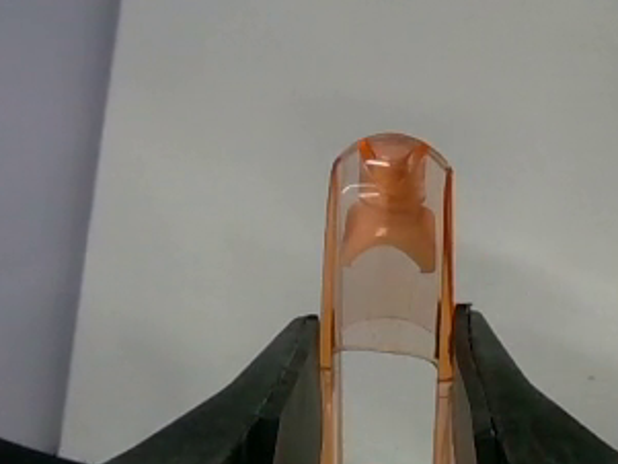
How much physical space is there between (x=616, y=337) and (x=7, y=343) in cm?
58.6

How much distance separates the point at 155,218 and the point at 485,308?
0.33m

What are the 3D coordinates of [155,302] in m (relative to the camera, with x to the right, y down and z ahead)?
(-0.110, 0.051, 0.610)

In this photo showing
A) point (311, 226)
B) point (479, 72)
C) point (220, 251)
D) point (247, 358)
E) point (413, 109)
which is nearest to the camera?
point (479, 72)

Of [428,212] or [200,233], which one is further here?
[200,233]

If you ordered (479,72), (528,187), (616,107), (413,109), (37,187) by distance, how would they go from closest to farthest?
(616,107) → (528,187) → (479,72) → (413,109) → (37,187)

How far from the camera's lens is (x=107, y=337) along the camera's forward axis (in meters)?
0.68

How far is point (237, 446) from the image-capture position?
8.8 cm

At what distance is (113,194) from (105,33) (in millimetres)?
147

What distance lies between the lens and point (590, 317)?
0.993 feet

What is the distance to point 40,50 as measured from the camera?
70.3cm

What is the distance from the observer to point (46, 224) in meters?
0.74

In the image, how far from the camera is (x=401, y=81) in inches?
15.83

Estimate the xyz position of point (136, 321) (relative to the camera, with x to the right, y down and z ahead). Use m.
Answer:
(-0.128, 0.067, 0.635)

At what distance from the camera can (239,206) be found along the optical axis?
52.2 cm

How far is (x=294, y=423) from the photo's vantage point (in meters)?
0.10

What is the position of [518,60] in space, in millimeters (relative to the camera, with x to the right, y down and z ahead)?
(90, -74, 340)

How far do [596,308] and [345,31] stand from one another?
0.22 meters

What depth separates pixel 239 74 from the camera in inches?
20.95

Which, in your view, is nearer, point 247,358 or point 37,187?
point 247,358

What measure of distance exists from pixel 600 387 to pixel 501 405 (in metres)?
0.22

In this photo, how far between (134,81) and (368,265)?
0.56 m

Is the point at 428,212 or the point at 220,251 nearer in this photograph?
the point at 428,212
